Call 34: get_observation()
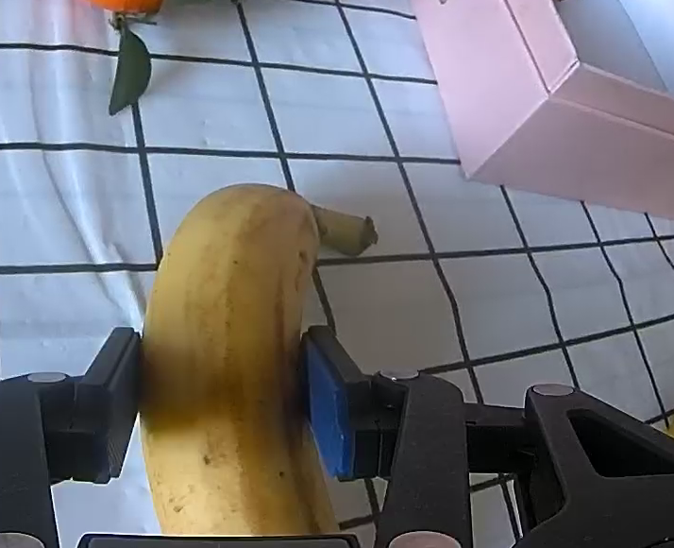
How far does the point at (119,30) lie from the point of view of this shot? 217 mm
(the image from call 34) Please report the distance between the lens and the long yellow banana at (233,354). 133 mm
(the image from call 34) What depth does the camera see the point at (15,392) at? 92 mm
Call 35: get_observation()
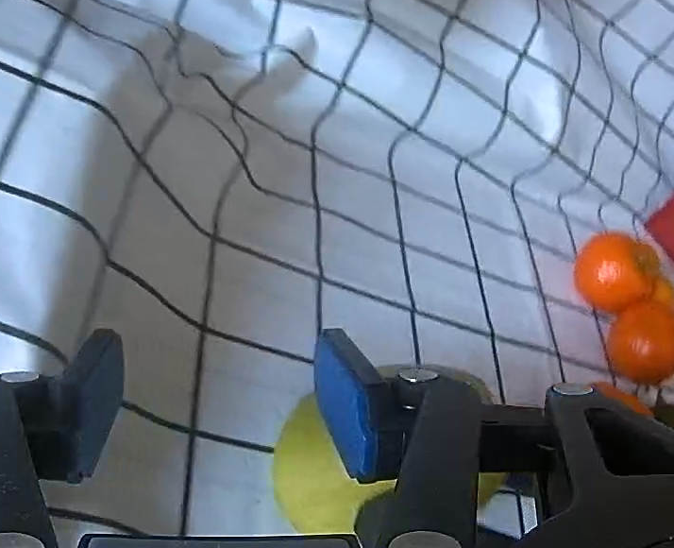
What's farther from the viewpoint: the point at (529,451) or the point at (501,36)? the point at (501,36)
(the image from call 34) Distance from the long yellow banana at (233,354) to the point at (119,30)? 138 mm
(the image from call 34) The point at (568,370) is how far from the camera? 247 mm
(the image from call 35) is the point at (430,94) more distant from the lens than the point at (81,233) yes
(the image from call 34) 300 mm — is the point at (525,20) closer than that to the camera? yes
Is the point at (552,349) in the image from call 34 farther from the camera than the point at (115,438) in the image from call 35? yes
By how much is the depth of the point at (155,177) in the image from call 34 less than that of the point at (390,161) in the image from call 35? 158 mm
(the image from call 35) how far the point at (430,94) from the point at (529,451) 282 mm
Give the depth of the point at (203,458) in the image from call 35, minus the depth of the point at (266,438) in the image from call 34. 84 mm
